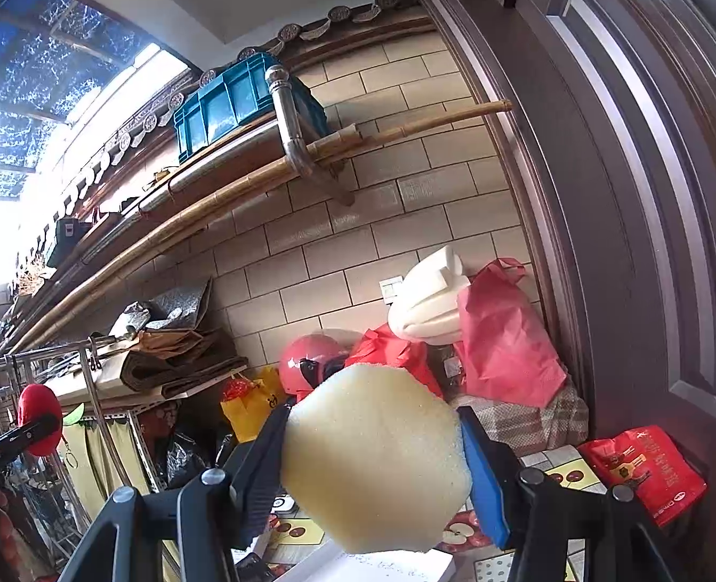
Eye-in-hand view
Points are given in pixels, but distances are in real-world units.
(1) How much is the distance from the point at (x=98, y=316) to the point at (x=191, y=349)? Answer in a sentence.
Solution: The direct distance between the point at (x=98, y=316) and the point at (x=191, y=349) works out to 110.9 centimeters.
(2) Check which of the point at (x=391, y=89) and the point at (x=578, y=265) is farther from the camera. Answer in a sentence.
Solution: Comparing how far the point at (x=391, y=89) and the point at (x=578, y=265) are from the camera, the farther is the point at (x=391, y=89).
(3) Between the point at (x=391, y=89) and the point at (x=152, y=368), what's the distance? Answer in a sentence.
Solution: The 3D distance between the point at (x=391, y=89) and the point at (x=152, y=368) comes to 135.1 centimeters.
(4) Which one is deeper in the image, the point at (x=601, y=453) or the point at (x=249, y=486)? Answer in a sentence.
Solution: Depth comparison of the point at (x=249, y=486) and the point at (x=601, y=453): the farther is the point at (x=601, y=453).
